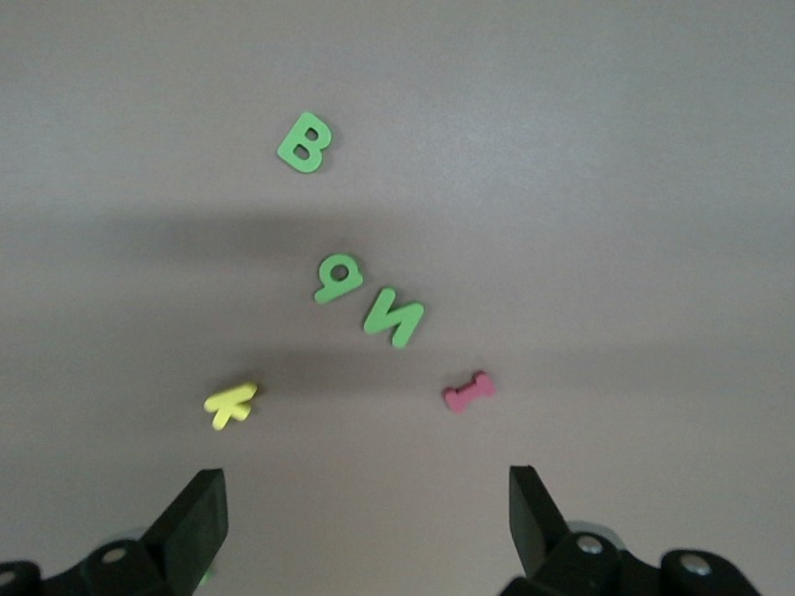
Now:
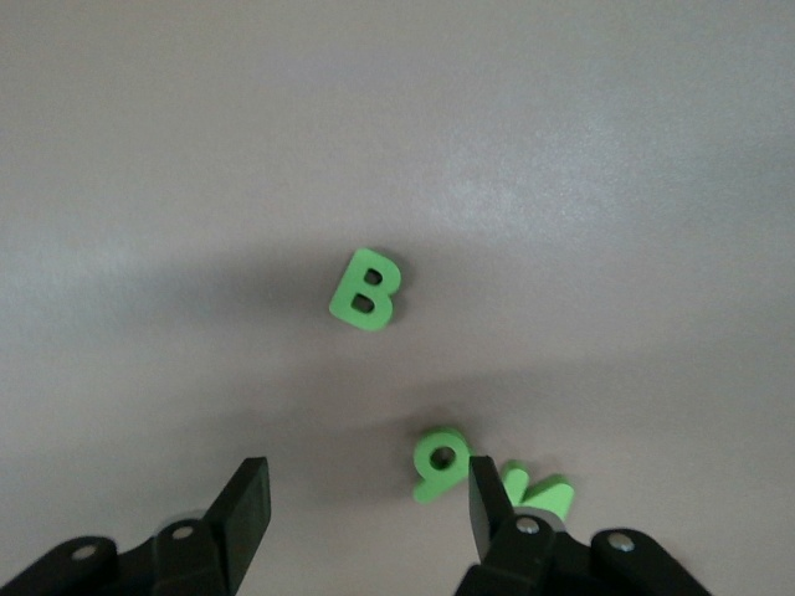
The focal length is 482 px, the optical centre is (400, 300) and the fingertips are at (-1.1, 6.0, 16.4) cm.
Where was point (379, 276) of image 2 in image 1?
[316, 134]
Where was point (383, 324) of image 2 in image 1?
[313, 170]
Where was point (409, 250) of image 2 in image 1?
[342, 120]
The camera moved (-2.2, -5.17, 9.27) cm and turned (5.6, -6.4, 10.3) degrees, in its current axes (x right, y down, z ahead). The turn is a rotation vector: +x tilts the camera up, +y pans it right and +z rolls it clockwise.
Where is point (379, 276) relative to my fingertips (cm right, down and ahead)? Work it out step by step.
In image 1: (316, 134)
Lens distortion: small
Corrected for the turn = (316, 134) rotated by (-5.6, 6.4, -10.3) degrees = (349, 199)
Parallax in y = 199 - 276 = -77 px
Pixels from centre = 199 - 300 = -101 px
Depth = (focal length · move down - pixels from centre · move ahead) / parallax = (482 · (-5.17) - (-101) · 9.27) / (-77) = (-2491.94 - (-936.27)) / (-77) = -1555.67 / (-77) = 20.2 cm
Right of the camera = (x - centre x) · depth / focal length = (379 - 400) · 20.2 / 482 = -0.9 cm
Down from the camera = (y - centre y) · depth / focal length = (276 - 300) · 20.2 / 482 = -1.0 cm
From the fingertips = (right, down, depth) - fingertips = (-0.9, -1.0, 20.2) - (-1.1, 6.0, 16.4) = (0.2, -7.0, 3.8) cm
Between the fingers? no
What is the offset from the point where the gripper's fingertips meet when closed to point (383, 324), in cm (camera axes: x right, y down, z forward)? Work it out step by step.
In image 1: (313, 170)
Lens distortion: small
Corrected for the turn = (313, 170) rotated by (-5.6, 6.4, -10.3) degrees = (352, 233)
Parallax in y = 233 - 324 = -91 px
Pixels from centre = 233 - 300 = -67 px
Depth = (focal length · move down - pixels from centre · move ahead) / parallax = (482 · (-5.17) - (-67) · 9.27) / (-91) = (-2491.94 - (-621.09)) / (-91) = -1870.85 / (-91) = 20.6 cm
Right of the camera = (x - centre x) · depth / focal length = (383 - 400) · 20.6 / 482 = -0.7 cm
Down from the camera = (y - centre y) · depth / focal length = (324 - 300) · 20.6 / 482 = 1.0 cm
From the fingertips = (right, down, depth) - fingertips = (-0.7, 1.0, 20.6) - (-1.1, 6.0, 16.4) = (0.4, -5.0, 4.2) cm
Between the fingers? no
